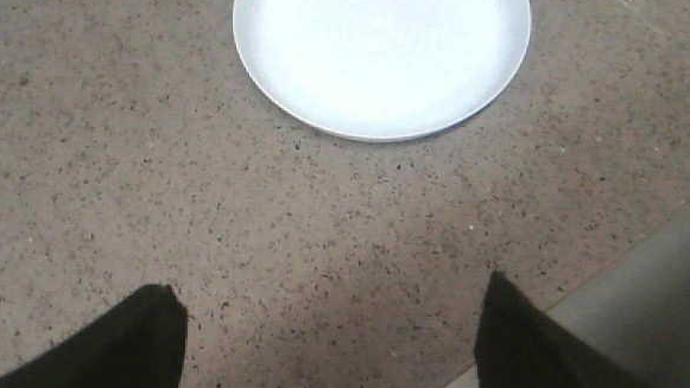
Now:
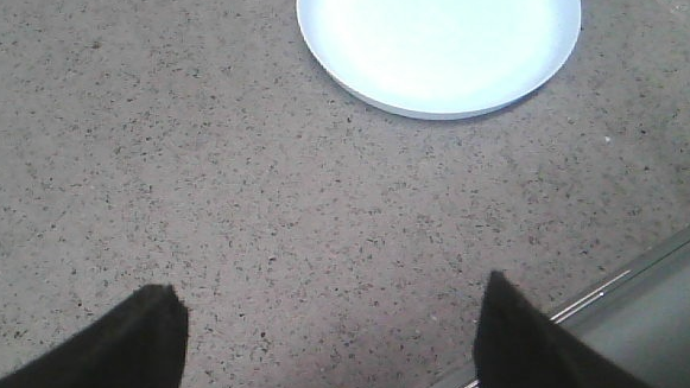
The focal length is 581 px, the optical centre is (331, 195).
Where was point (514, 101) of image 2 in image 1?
[469, 117]
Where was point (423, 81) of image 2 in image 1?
[371, 99]
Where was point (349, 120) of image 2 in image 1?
[297, 147]
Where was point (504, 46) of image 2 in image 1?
[453, 55]
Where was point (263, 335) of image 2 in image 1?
[218, 386]
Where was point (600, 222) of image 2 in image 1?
[557, 239]
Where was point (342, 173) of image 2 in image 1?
[293, 206]
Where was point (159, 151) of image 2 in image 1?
[99, 194]
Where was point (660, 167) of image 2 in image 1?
[617, 177]
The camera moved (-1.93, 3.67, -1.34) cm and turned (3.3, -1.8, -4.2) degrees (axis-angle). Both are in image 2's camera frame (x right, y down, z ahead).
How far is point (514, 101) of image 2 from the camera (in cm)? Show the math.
In image 1: (469, 117)
Lens distortion: small
Without the rotation = (469, 117) rotated by (-3.3, 1.8, 4.2) degrees = (492, 161)
Parallax in y = 161 - 101 = 60 px
Pixels from centre = 161 - 195 = -34 px
Depth = (focal length * move down - pixels from centre * move ahead) / parallax = (581 * 3.67 - (-34) * (-1.34)) / 60 = (2132.27 - 45.56) / 60 = 2086.71 / 60 = 34.8 cm
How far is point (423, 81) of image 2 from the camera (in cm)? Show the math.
In image 1: (371, 99)
Lens distortion: small
Without the rotation = (371, 99) rotated by (-3.3, 1.8, 4.2) degrees = (395, 137)
Parallax in y = 137 - 81 = 56 px
Pixels from centre = 137 - 195 = -58 px
Depth = (focal length * move down - pixels from centre * move ahead) / parallax = (581 * 3.67 - (-58) * (-1.34)) / 56 = (2132.27 - 77.72) / 56 = 2054.55 / 56 = 36.7 cm
